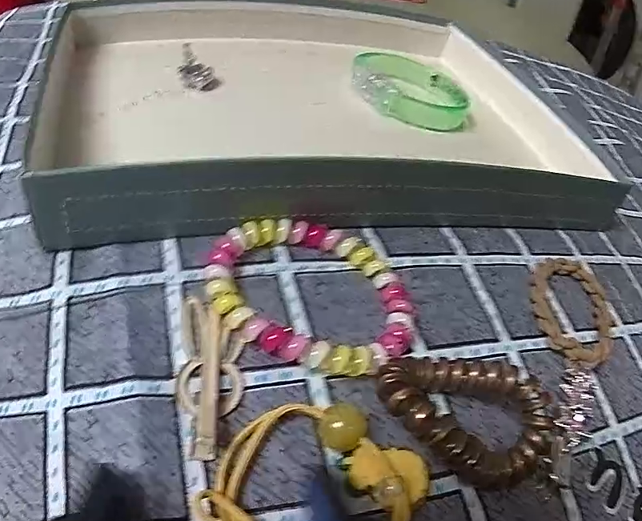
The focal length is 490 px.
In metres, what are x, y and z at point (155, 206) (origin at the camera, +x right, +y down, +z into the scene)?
(-0.055, -0.019, 0.162)

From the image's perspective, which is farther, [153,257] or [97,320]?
[153,257]

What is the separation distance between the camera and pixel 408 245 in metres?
0.201

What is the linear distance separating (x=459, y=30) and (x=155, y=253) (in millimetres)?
321

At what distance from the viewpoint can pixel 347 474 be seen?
126mm

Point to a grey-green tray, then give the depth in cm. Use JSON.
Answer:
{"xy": [327, 207], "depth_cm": 18.7}

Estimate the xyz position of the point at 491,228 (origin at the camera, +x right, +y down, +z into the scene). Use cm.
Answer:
(8.1, -1.7, 22.7)

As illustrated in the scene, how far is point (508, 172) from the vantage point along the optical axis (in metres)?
0.201

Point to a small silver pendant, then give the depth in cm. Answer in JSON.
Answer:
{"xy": [197, 74], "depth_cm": 26.4}

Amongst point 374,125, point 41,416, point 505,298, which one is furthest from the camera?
point 374,125

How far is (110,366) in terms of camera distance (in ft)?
0.440

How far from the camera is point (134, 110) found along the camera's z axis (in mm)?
230

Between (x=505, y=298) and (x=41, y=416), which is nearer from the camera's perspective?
(x=41, y=416)

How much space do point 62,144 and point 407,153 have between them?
16.6 centimetres

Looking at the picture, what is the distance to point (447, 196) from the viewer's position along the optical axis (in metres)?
0.202

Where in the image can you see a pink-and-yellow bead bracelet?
[312, 298]

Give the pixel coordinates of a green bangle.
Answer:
(411, 93)

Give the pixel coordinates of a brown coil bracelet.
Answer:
[469, 416]

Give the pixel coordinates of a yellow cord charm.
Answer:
(309, 467)

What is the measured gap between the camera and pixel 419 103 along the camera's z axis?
0.868ft

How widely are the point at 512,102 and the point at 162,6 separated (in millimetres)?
244

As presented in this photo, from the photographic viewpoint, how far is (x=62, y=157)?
0.192m

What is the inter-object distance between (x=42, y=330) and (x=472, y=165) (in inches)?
6.73
